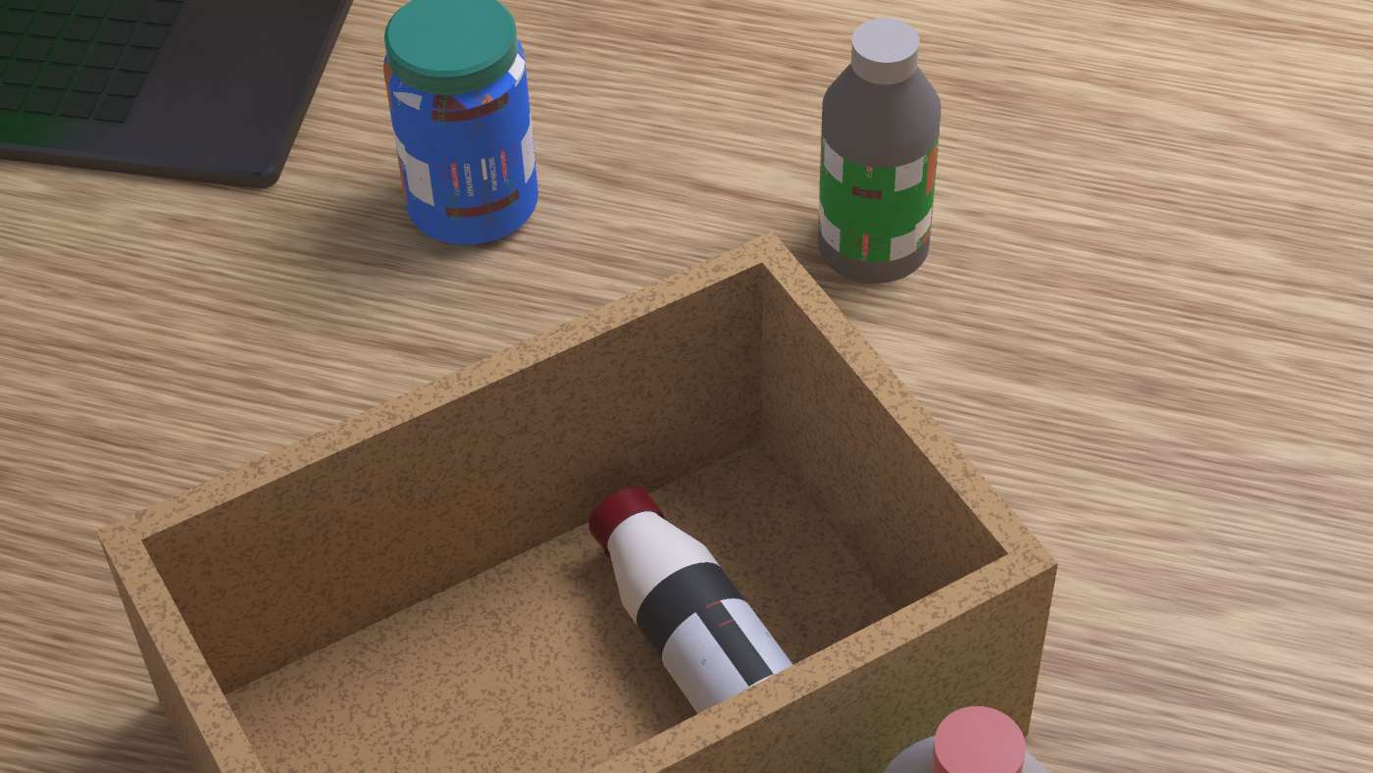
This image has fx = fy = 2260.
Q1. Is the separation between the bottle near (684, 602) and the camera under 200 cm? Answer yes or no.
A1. Yes.

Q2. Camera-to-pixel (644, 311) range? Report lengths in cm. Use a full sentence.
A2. The distance from the camera to pixel (644, 311) is 91.9 cm.

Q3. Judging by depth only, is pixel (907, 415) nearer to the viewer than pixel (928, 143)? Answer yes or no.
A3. Yes.

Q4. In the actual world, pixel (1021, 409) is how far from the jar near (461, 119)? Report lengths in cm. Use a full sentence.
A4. The distance from pixel (1021, 409) to the jar near (461, 119) is 29.0 cm.

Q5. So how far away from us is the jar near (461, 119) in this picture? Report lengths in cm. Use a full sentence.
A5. Relative to the camera, the jar near (461, 119) sits at a depth of 104.1 cm.

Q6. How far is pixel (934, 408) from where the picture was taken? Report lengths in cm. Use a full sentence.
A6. The image puts pixel (934, 408) at a depth of 103.8 cm.

